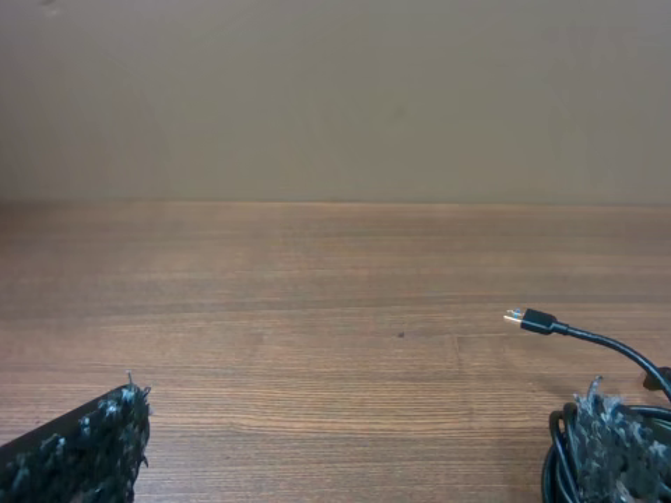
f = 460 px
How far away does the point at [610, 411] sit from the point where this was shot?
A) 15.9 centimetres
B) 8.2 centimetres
B) 8.2 centimetres
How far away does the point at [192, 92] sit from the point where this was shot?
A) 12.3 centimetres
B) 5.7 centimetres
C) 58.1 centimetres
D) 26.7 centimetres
C) 58.1 centimetres
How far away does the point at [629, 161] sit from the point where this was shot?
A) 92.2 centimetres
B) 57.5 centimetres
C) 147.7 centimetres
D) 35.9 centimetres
B) 57.5 centimetres
